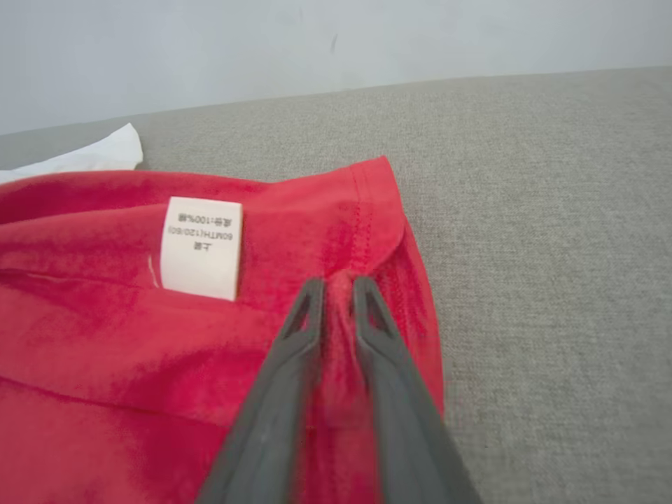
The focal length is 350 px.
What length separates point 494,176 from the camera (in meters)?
0.17

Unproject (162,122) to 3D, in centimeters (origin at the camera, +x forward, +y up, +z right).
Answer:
(32.4, 11.7, -15.7)

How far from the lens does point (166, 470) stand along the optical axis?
0.09 m

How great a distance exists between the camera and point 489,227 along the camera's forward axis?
14.8cm

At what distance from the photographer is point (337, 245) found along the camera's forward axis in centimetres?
12.9

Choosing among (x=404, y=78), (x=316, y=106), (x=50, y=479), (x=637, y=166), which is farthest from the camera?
(x=404, y=78)

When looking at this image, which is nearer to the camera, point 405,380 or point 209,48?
point 405,380

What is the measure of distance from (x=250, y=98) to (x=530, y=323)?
501 millimetres

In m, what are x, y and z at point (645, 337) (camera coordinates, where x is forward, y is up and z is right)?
(0.103, -0.028, 0.102)

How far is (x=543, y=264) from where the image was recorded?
0.13 metres

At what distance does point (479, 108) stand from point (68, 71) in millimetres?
588

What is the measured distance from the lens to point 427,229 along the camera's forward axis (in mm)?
154

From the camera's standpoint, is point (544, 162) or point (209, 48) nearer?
point (544, 162)

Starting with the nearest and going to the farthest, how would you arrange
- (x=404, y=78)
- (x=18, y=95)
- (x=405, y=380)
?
(x=405, y=380) → (x=404, y=78) → (x=18, y=95)

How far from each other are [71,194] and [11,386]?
0.08 m

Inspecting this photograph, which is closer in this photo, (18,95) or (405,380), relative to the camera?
(405,380)

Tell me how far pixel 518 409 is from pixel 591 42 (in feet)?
1.59

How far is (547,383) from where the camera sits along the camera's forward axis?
0.10 m

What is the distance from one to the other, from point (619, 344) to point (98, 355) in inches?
6.71

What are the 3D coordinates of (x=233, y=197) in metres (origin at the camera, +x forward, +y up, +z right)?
(0.163, 0.025, -0.047)

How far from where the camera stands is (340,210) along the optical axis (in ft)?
0.45

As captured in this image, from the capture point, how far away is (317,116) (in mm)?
271

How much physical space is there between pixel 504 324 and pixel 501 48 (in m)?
0.43
